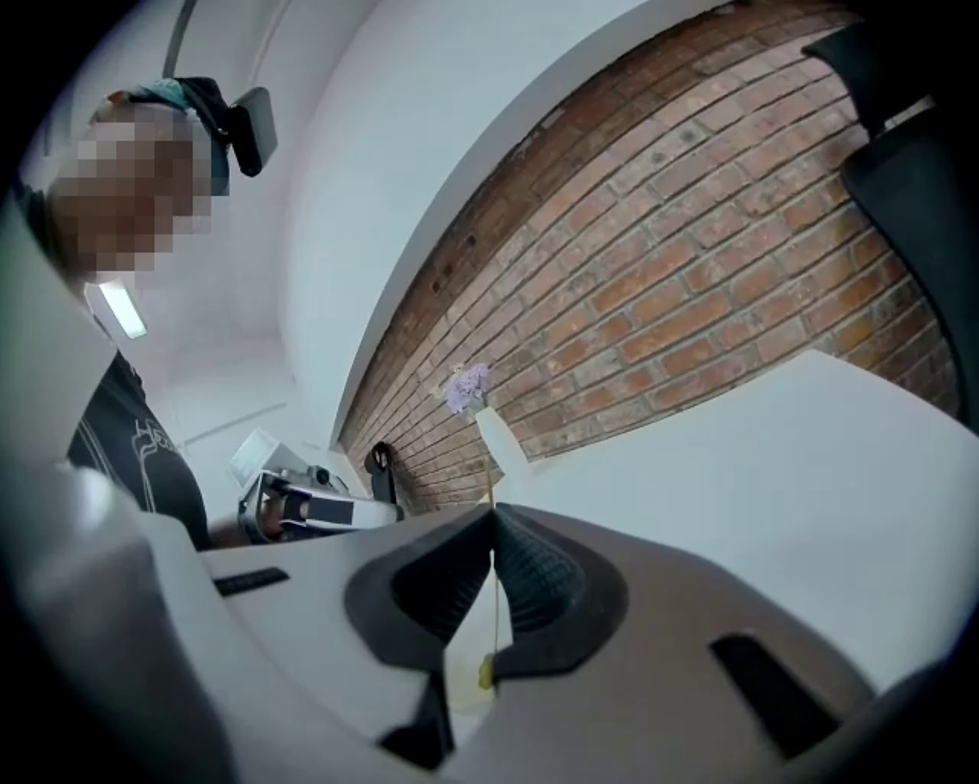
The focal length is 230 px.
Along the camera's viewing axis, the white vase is 576 millimetres out.
